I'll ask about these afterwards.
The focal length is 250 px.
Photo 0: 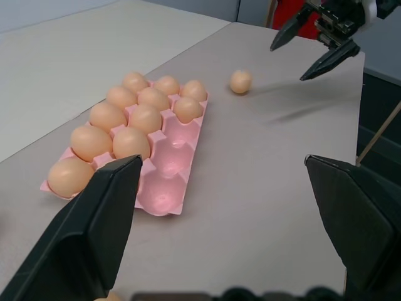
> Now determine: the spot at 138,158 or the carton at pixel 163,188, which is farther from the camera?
the carton at pixel 163,188
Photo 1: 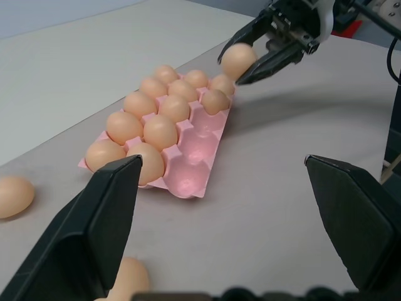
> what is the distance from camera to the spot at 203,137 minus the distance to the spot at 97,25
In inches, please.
around -13.6 inches
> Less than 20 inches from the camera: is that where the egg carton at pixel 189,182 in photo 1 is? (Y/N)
Y
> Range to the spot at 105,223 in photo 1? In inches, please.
around 2.6 inches
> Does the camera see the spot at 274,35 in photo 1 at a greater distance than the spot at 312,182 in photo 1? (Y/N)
Y
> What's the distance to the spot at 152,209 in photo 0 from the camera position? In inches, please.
around 9.2 inches
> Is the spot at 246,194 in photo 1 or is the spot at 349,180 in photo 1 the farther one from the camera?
the spot at 246,194 in photo 1
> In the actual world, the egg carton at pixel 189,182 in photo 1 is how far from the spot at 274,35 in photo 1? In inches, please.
around 7.9 inches
